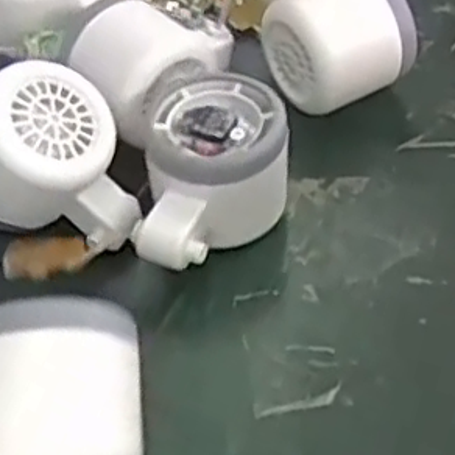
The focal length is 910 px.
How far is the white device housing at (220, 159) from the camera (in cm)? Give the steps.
Edges: (201, 76), (200, 264)
Real size ≈ 7.8 cm
Apparent size = √((201 − 200)² + (264 − 76)²) = 188 px
Depth = focal length × real size ÷ apparent size = 910 × 7.8 ÷ 188 = 37.8 cm
